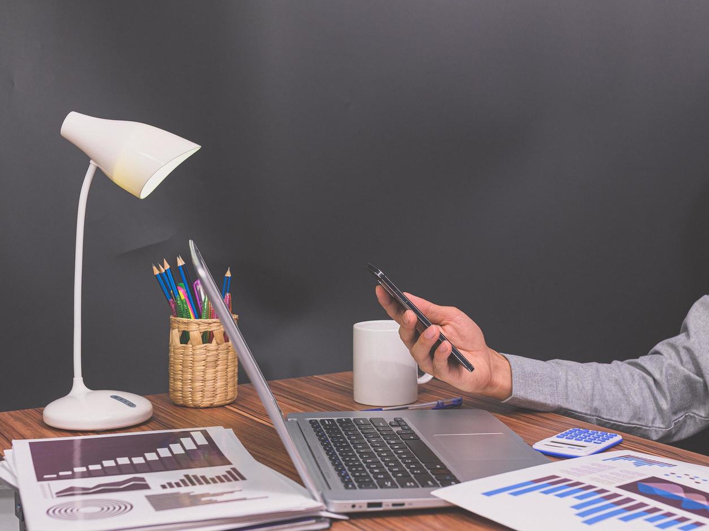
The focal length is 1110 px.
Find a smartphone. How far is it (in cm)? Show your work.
Pixel: (418, 315)
Opposite edges: (367, 264), (472, 372)
Size in the image = sqrt((472 - 367)^2 + (372 - 264)^2) = 151 px
Real size: about 15.1 cm
Distance from the camera = focal length * real size / size in the image = 1110 * 15.1 / 151 = 111.0 cm
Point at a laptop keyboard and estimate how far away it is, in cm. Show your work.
Pixel: (380, 454)
Opposite edges: (312, 428), (457, 479)
Size in the image = sqrt((457 - 312)^2 + (479 - 428)^2) = 154 px
Real size: about 13.9 cm
Distance from the camera = focal length * real size / size in the image = 1110 * 13.9 / 154 = 100.2 cm
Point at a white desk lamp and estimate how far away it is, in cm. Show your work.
Pixel: (139, 179)
Opposite edges: (89, 428), (126, 121)
Size in the image = sqrt((126 - 89)^2 + (428 - 121)^2) = 309 px
Real size: about 31.8 cm
Distance from the camera = focal length * real size / size in the image = 1110 * 31.8 / 309 = 114.2 cm
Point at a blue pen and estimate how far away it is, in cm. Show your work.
Pixel: (425, 405)
Opposite edges: (363, 410), (461, 402)
Size in the image = sqrt((461 - 363)^2 + (410 - 402)^2) = 98 px
Real size: about 10.8 cm
Distance from the camera = focal length * real size / size in the image = 1110 * 10.8 / 98 = 122.3 cm
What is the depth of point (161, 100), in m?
1.445
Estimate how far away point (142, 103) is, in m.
1.437
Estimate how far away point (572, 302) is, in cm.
160.5
